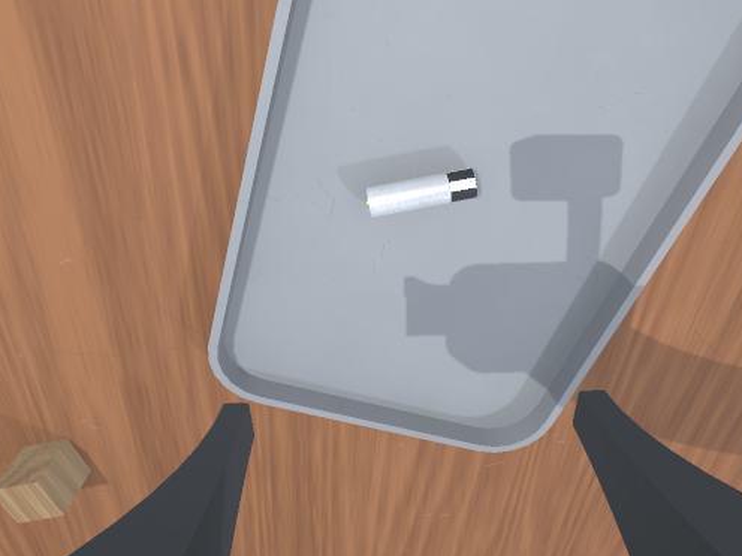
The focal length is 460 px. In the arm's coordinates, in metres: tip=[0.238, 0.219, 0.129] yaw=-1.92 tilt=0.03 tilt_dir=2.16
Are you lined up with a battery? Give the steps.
Battery: pixel (421, 192)
Spot straight below the gripper: (390, 209)
Offset right in the image ~ 0.014 m
Offset up in the image ~ 0.008 m
Image right, in the arm's axes = (cos(yaw), sin(yaw)) = (cos(-1.92), sin(-1.92)) = (-0.342, -0.940)
Image up, in the arm's axes = (-sin(yaw), cos(yaw)) = (0.940, -0.342)
Move = offset right * image right + offset up * image up = 0.014 * (-0.342, -0.940) + 0.008 * (0.940, -0.342) = (0.003, -0.016) m
New position = tip + move = (0.238, 0.219) + (0.003, -0.016) = (0.241, 0.203) m
Distance to move = sqrt(0.003**2 + (-0.016)**2) = 0.016 m
Lined up (within 0.02 m)? 0.016 < 0.02, so yes
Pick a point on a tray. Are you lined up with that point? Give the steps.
Tray: pixel (516, 81)
Spot straight below the gripper: (390, 209)
Offset right in the image ~ 0.057 m
Offset up in the image ~ 0.055 m
Image right, in the arm's axes = (cos(yaw), sin(yaw)) = (cos(-1.92), sin(-1.92)) = (-0.342, -0.940)
Image up, in the arm's axes = (-sin(yaw), cos(yaw)) = (0.940, -0.342)
Move = offset right * image right + offset up * image up = 0.057 * (-0.342, -0.940) + 0.055 * (0.940, -0.342) = (0.032, -0.072) m
New position = tip + move = (0.238, 0.219) + (0.032, -0.072) = (0.270, 0.147) m
Distance to move = sqrt(0.032**2 + (-0.072)**2) = 0.079 m
Lined up (within 0.02 m)? 0.079 >= 0.02, so no
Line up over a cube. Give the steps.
Cube: pixel (41, 482)
Spot straight below the gripper: (390, 209)
Offset right in the image ~ -0.209 m
Offset up in the image ~ -0.165 m
Image right, in the arm's axes = (cos(yaw), sin(yaw)) = (cos(-1.92), sin(-1.92)) = (-0.342, -0.940)
Image up, in the arm's axes = (-sin(yaw), cos(yaw)) = (0.940, -0.342)
Move = offset right * image right + offset up * image up = -0.209 * (-0.342, -0.940) + (-0.165) * (0.940, -0.342) = (-0.084, 0.253) m
New position = tip + move = (0.238, 0.219) + (-0.084, 0.253) = (0.154, 0.472) m
Distance to move = sqrt((-0.084)**2 + 0.253**2) = 0.267 m
Lined up before moving (within 0.02 m)? 0.267 >= 0.02, so no
